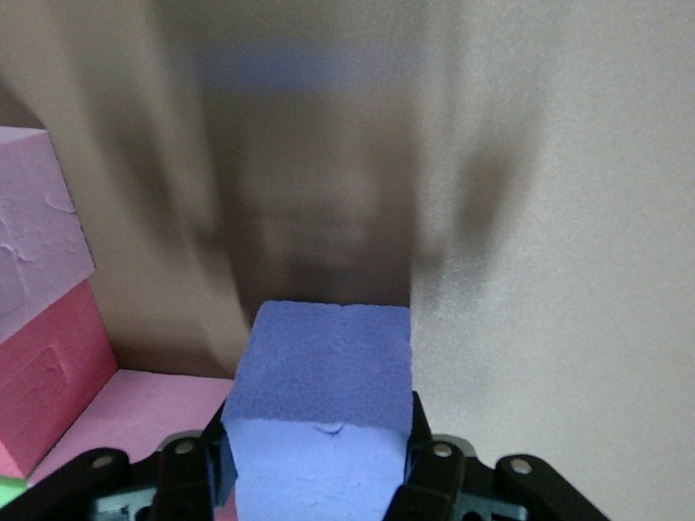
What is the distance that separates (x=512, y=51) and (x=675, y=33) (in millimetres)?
40

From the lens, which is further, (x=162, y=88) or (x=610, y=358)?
(x=610, y=358)

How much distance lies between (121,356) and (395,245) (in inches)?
5.79

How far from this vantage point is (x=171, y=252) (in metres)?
0.166

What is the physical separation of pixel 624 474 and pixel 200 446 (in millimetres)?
195

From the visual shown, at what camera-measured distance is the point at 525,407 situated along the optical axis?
0.183 meters

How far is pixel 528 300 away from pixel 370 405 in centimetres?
7.2

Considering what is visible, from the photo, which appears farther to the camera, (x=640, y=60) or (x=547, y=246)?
(x=547, y=246)

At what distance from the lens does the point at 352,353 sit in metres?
0.143

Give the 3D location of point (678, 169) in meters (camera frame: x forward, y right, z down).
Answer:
(0.124, 0.098, -0.028)

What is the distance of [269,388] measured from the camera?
13.0 centimetres

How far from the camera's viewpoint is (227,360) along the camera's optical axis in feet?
0.638

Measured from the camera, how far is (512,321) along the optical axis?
161 mm

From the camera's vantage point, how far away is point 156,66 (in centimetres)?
13.0

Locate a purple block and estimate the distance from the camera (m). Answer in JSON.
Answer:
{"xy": [327, 392], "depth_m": 0.129}

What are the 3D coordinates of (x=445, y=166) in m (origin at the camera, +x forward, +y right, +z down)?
(0.134, 0.030, -0.031)

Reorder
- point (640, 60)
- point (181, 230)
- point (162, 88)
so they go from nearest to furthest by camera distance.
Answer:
point (640, 60)
point (162, 88)
point (181, 230)

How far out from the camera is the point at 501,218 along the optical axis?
0.140 m
